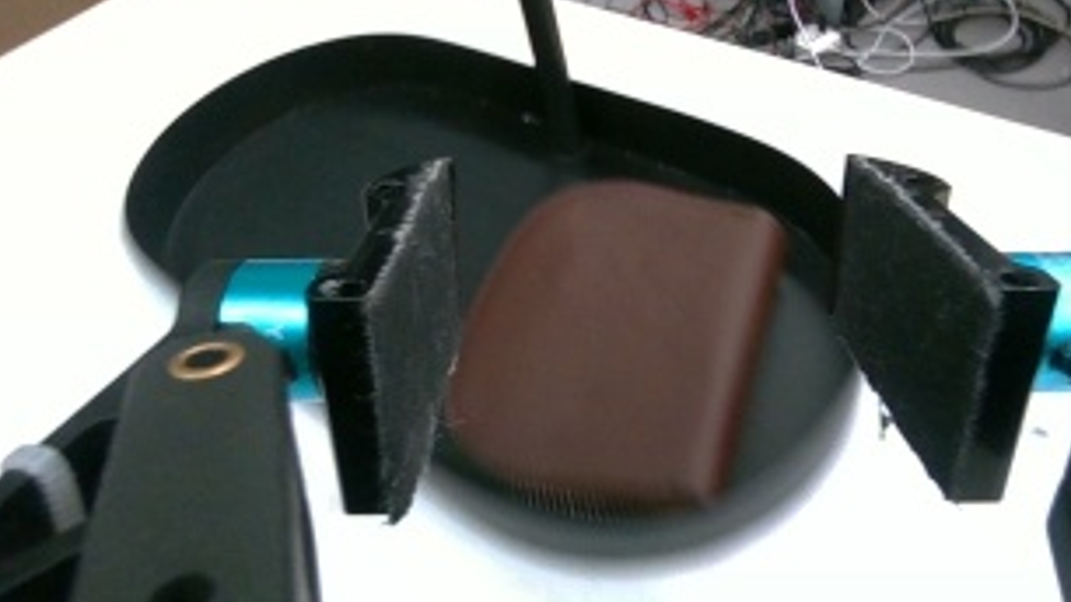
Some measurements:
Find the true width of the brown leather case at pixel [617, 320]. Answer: 8.6 cm
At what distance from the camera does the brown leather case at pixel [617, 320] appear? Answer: 22.1 cm
